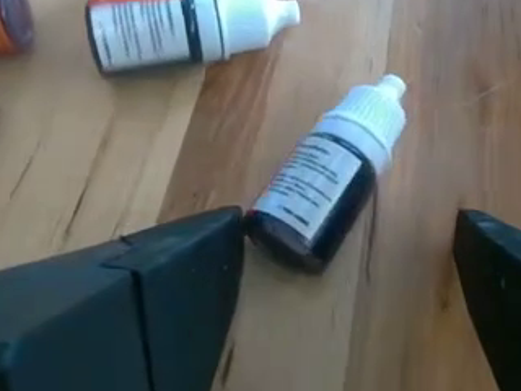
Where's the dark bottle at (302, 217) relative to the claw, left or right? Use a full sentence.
The lateral correction needed for the dark bottle at (302, 217) is to the left.
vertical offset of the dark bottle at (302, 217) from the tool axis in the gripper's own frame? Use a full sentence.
In the eye-in-hand camera, the up/down gap between the gripper's aim and the dark bottle at (302, 217) is 0.8 centimeters up.
